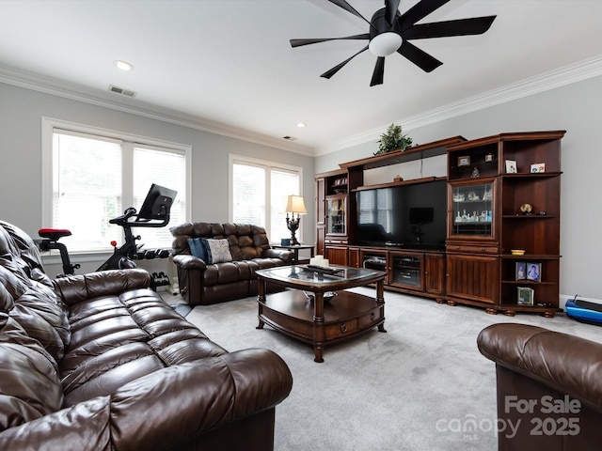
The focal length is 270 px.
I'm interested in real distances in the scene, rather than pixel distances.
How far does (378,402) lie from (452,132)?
4.10 meters

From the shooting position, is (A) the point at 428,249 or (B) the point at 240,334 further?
(A) the point at 428,249

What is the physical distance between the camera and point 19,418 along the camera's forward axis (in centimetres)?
59

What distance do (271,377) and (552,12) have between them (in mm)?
3534

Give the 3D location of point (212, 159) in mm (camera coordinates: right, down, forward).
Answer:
(-1601, -1195, 4910)

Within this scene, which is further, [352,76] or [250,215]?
[250,215]

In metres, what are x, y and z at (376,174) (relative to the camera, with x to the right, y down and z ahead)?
(1.45, -0.98, 5.23)

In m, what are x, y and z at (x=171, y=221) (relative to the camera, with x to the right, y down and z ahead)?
(-2.15, -0.07, 4.53)

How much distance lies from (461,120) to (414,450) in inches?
171

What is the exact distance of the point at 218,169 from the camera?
499 cm

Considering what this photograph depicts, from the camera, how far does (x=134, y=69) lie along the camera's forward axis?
3191mm

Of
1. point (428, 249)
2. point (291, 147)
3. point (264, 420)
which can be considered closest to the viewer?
point (264, 420)

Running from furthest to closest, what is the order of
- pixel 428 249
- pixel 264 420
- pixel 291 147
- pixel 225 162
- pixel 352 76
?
1. pixel 291 147
2. pixel 225 162
3. pixel 428 249
4. pixel 352 76
5. pixel 264 420

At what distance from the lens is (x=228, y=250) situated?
4227mm

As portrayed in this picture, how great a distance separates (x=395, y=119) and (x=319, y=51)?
2.39 meters

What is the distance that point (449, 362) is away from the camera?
6.80 ft

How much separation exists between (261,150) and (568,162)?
4.72 m

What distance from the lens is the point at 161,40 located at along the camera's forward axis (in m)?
2.69

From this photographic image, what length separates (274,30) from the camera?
255cm

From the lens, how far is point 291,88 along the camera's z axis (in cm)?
365

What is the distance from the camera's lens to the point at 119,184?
4.04m

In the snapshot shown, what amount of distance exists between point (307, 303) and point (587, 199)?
3.46 m
